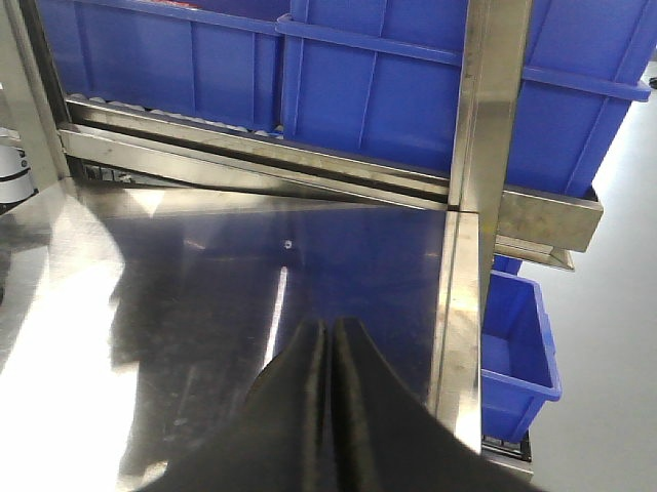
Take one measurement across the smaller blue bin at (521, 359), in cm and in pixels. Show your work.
True span ≈ 38.3 cm
Opposite edges: (521, 279), (521, 438)
Span in pixels = 438 - 279 = 159 px
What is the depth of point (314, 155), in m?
0.714
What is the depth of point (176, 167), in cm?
73.4
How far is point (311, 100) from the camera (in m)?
0.726
